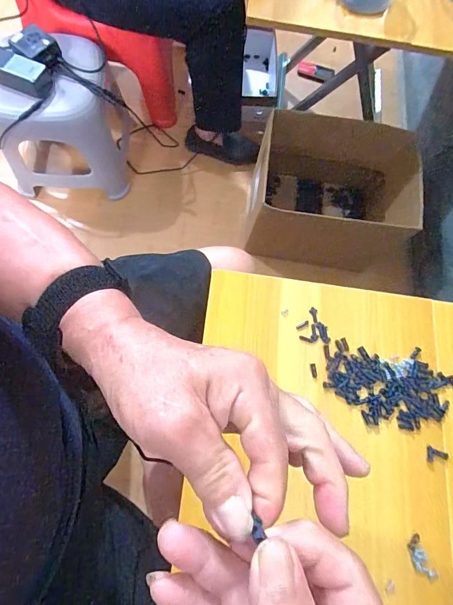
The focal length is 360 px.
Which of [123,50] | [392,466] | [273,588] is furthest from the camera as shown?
[123,50]

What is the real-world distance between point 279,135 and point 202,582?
3.181 feet

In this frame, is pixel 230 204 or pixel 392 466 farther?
pixel 230 204

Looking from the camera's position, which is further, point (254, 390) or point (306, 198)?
point (306, 198)

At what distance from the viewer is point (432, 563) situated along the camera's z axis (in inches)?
16.20

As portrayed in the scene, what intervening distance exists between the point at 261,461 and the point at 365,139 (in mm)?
966

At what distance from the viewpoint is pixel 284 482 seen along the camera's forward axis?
0.180m

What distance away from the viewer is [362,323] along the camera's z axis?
0.472m

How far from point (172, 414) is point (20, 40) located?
3.289ft

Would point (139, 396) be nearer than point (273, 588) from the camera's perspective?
No

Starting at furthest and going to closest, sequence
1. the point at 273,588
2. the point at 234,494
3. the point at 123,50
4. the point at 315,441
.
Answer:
1. the point at 123,50
2. the point at 315,441
3. the point at 234,494
4. the point at 273,588

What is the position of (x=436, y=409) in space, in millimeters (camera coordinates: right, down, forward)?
(249, 125, 454)

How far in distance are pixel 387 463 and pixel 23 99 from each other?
977 millimetres

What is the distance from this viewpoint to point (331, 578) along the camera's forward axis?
0.163 meters

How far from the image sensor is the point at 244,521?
0.172 m

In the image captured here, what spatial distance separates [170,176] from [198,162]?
0.099 m

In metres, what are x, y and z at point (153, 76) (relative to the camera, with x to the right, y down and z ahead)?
(-0.228, -0.709, 1.068)

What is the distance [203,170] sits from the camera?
3.622ft

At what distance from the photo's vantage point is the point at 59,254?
230mm

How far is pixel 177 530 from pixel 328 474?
7.8 cm

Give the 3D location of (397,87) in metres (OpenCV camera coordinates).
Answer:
(0.575, -0.728, 1.176)

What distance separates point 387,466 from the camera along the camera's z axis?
43.6 cm

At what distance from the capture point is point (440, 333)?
0.477m
